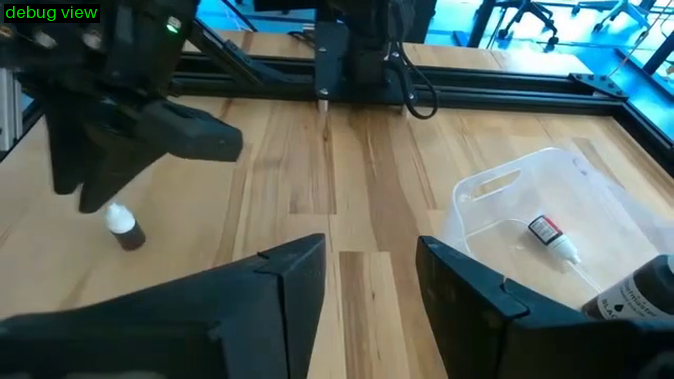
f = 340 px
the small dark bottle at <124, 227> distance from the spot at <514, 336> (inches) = 11.1
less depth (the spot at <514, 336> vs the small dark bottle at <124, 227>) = spot at <514, 336>
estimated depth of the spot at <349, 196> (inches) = 13.1
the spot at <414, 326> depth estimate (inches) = 9.9
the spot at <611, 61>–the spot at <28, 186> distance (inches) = 136.1
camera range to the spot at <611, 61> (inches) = 103.3
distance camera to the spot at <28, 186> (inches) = 11.9
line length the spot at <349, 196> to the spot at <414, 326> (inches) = 5.2
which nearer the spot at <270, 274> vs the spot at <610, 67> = spot at <270, 274>
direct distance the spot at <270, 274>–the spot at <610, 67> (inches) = 131.5
